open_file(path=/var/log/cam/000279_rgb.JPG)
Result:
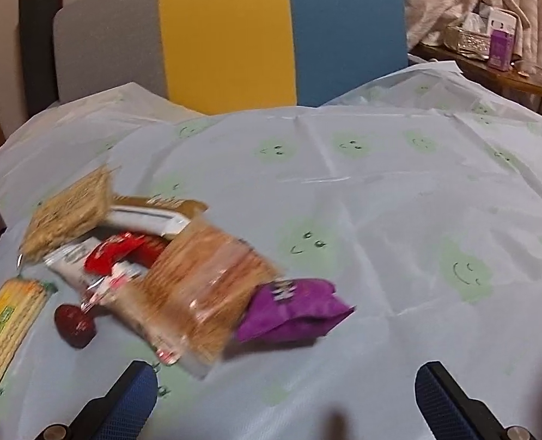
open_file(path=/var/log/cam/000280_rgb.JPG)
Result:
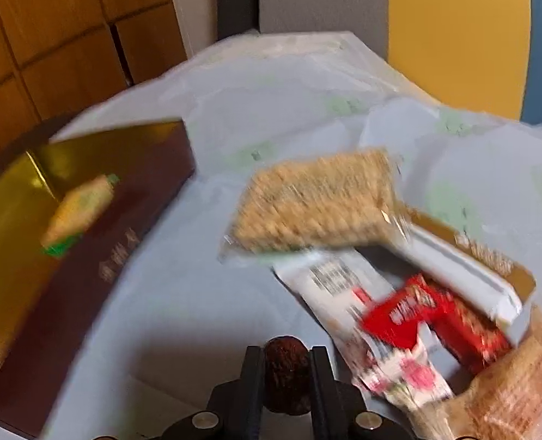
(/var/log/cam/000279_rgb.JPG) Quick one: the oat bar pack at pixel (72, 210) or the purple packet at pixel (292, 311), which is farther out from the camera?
oat bar pack
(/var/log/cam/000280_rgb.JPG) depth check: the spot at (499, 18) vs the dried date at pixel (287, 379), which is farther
spot at (499, 18)
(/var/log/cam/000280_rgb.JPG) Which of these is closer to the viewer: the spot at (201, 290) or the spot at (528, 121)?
spot at (201, 290)
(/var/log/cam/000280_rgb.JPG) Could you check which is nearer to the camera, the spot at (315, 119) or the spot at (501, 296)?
spot at (501, 296)
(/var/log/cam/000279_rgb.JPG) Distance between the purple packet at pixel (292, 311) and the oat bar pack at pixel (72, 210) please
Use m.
0.213
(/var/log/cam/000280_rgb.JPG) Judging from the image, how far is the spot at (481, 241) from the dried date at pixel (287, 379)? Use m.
0.166
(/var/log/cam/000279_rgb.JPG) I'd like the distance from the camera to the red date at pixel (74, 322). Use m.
0.182
